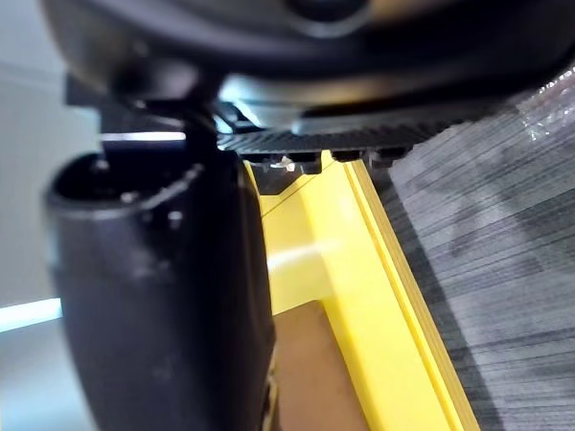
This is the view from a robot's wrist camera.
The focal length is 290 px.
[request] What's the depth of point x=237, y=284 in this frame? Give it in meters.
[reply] 0.061 m.
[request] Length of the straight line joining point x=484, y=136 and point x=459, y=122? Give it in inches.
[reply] 24.3 in.
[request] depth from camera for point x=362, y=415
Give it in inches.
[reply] 21.1 in.
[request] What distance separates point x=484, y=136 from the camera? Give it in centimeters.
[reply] 56.2 cm.
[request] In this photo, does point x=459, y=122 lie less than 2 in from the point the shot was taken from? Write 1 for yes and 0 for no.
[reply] 0
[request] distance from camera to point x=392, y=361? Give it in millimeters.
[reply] 500 mm.
